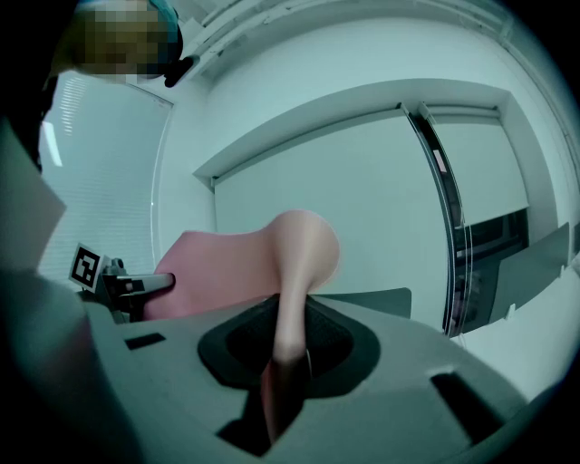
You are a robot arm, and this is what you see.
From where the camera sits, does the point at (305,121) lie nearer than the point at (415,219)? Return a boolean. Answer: False
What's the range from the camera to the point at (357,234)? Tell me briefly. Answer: Around 20.7 inches.
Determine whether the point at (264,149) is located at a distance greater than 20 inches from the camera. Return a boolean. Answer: True
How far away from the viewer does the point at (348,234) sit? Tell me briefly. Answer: The camera is 21.3 inches from the point at (348,234).
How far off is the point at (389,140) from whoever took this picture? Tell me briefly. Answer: The camera is 18.1 inches from the point at (389,140).
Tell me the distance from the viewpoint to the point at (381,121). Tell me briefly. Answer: About 18.4 inches.
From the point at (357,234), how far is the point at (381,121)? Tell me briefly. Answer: I'd say 21.2 inches.
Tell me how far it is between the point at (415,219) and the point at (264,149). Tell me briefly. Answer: They're about 32.8 inches apart.
